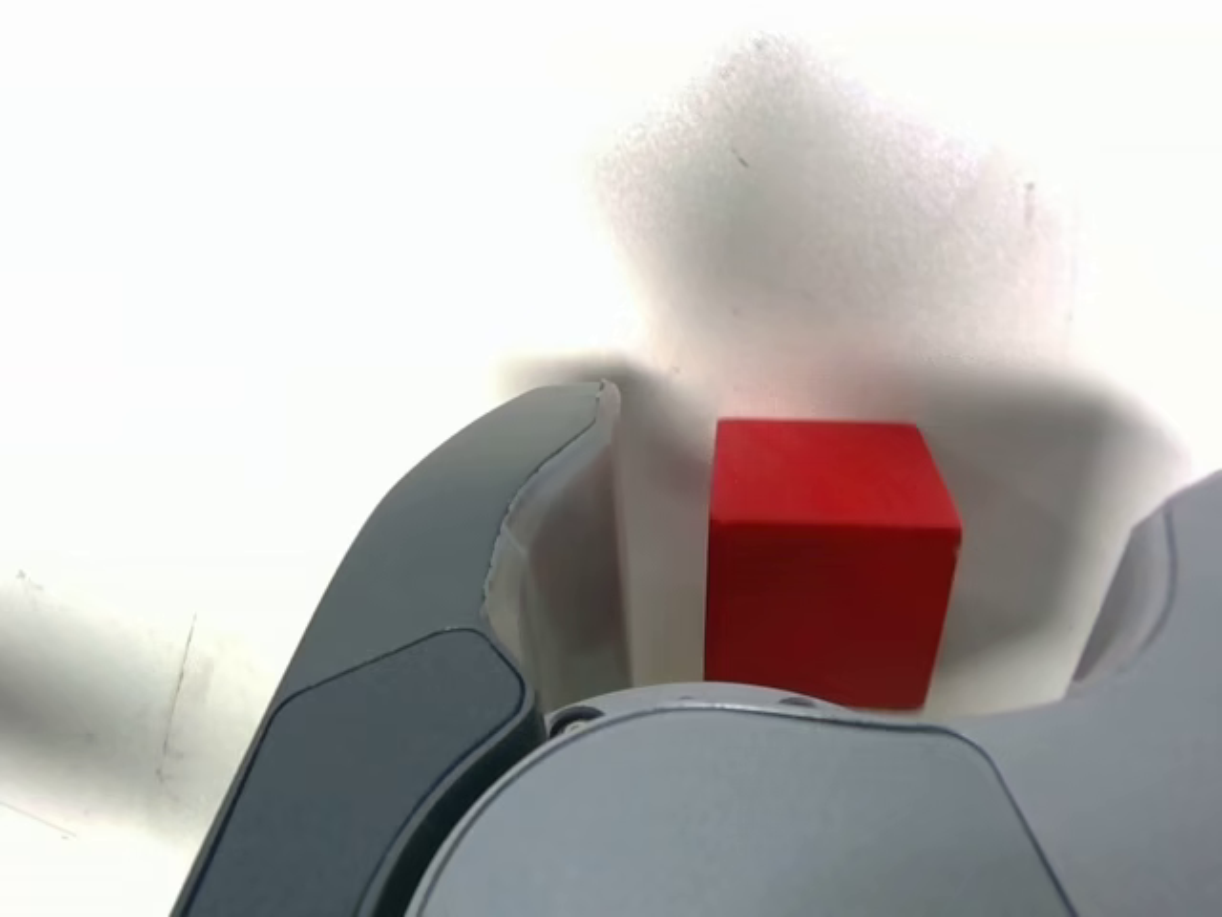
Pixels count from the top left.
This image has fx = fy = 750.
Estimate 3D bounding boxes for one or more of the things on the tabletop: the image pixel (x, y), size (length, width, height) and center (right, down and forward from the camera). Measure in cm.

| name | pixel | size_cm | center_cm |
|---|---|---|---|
| red cube | [833, 547] | [4.0, 3.9, 4.0] | [3.9, 1.7, 14.3] |

